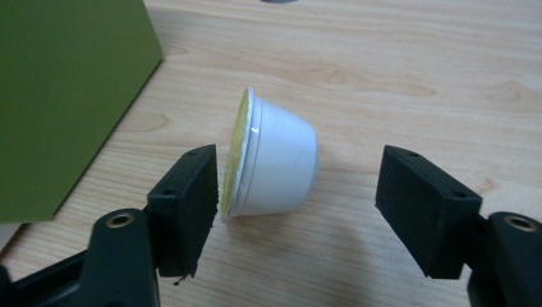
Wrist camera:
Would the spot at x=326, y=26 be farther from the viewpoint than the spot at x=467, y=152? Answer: Yep.
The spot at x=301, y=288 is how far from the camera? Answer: 10.6 cm.
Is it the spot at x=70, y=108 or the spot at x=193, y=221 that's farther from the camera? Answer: The spot at x=70, y=108.
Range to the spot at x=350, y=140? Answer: 14.6 cm.
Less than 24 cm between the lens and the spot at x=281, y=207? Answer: Yep.
